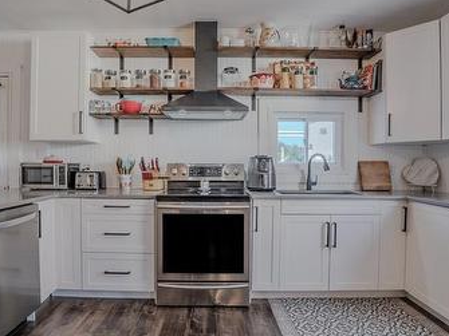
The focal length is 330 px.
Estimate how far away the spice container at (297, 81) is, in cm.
304.7
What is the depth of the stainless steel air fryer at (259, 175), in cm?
303.5
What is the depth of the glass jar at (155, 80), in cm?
308.3
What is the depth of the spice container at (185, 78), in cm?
308.6
